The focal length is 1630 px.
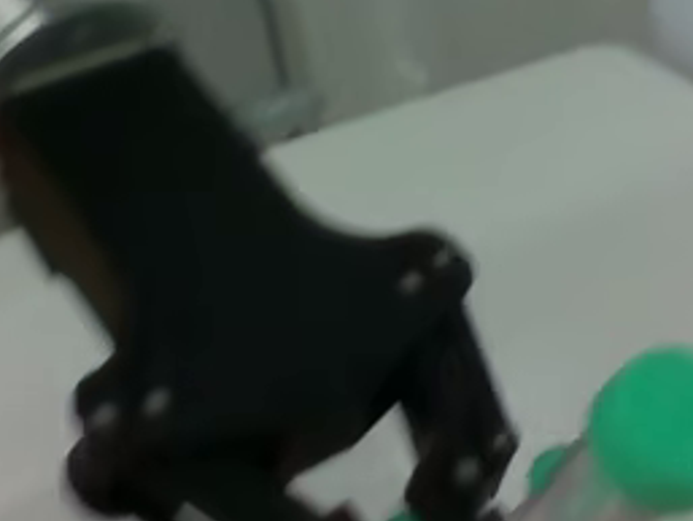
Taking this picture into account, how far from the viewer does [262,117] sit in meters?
2.197

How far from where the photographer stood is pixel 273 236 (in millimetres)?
310

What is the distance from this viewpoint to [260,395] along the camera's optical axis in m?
0.291

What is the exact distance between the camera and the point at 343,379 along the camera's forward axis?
0.297m

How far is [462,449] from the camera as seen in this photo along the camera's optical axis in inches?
12.33

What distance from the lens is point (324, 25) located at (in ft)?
6.245

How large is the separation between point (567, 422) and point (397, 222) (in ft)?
0.594

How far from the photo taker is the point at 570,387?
0.611 m

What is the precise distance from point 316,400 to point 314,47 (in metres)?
1.731

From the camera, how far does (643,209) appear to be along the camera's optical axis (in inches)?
28.28

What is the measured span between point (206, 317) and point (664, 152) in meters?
0.499

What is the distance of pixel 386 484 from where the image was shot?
580 millimetres

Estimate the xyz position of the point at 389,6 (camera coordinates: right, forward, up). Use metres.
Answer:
(0.043, 1.623, 0.254)

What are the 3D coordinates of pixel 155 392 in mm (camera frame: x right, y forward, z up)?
(-33, 287, -23)

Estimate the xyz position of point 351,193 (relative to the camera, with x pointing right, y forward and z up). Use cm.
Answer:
(0.3, 78.1, 3.2)
